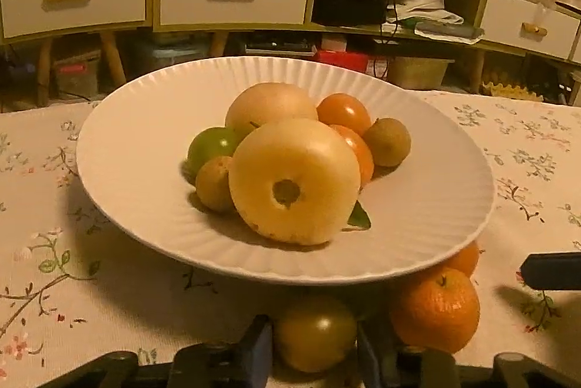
To help someone find the yellow-green tomato @ <316, 333>, should I tell them to look right of the tangerine @ <437, 309> in the image? -> no
If detections are sorted by top-left-origin y in ascending order, which comes first, the large pale yellow fruit @ <293, 171> or the yellow-green tomato @ <316, 333>? -> the large pale yellow fruit
After turning this image a quarter turn counterclockwise, is the tangerine @ <437, 309> above or below the yellow-green tomato @ <316, 333>? -> above
